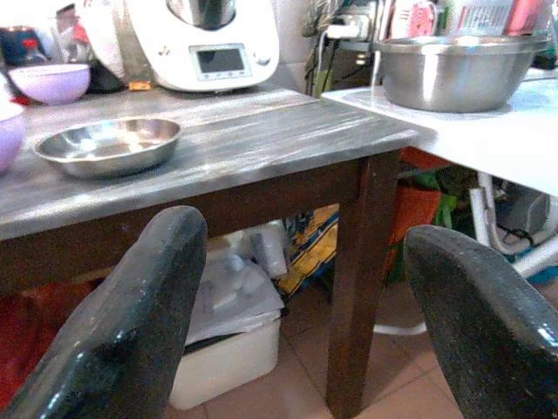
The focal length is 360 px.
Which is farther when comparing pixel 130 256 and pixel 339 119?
pixel 339 119

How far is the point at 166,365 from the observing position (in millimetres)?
73

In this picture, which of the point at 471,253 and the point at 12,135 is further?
the point at 12,135

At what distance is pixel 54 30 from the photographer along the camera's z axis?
79.3cm

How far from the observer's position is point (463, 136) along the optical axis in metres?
0.487

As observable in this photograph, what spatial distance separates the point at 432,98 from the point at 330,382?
0.655 meters

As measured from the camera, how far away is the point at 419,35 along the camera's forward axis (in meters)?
0.796

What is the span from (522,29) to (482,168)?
2.636ft

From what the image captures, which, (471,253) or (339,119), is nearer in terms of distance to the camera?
(471,253)

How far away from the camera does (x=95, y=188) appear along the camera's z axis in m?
0.360

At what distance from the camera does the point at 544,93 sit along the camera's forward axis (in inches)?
27.94

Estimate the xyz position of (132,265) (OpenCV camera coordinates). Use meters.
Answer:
(-0.029, 0.011, 0.070)

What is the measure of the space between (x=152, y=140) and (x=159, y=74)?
31.8cm

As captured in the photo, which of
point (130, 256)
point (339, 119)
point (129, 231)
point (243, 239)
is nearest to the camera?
point (130, 256)

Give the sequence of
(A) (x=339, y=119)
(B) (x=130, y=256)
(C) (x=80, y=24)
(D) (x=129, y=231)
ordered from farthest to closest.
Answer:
(C) (x=80, y=24), (A) (x=339, y=119), (D) (x=129, y=231), (B) (x=130, y=256)

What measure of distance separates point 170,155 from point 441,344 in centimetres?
38.3

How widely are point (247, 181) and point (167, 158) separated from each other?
0.096m

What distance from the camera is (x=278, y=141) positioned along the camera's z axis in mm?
471

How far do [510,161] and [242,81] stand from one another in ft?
1.705

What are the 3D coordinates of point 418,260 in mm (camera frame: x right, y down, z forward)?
(37, 14, 95)

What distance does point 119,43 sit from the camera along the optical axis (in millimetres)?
830

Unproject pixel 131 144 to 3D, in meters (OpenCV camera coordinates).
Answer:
(-0.190, -0.080, 0.448)

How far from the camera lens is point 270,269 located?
0.981m
